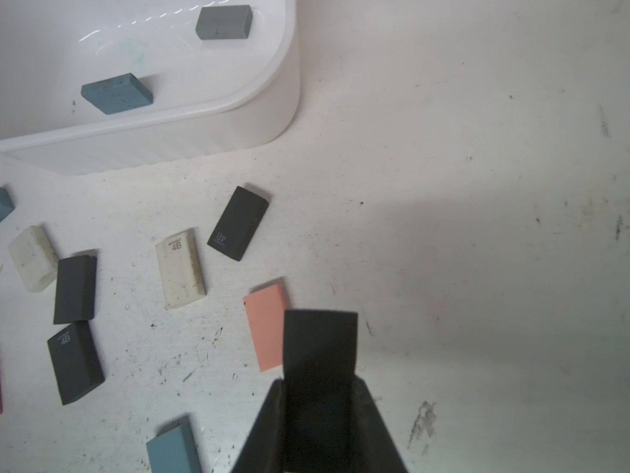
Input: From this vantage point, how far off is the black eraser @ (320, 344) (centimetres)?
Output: 9.6 cm.
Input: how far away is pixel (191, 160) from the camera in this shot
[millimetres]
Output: 229 mm.
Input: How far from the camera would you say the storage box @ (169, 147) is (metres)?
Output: 0.198 m.
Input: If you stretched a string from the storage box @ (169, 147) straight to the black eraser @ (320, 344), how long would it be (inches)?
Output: 6.7 in.
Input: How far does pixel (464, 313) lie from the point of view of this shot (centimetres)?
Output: 17.3 cm.
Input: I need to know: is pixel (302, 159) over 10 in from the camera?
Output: No.
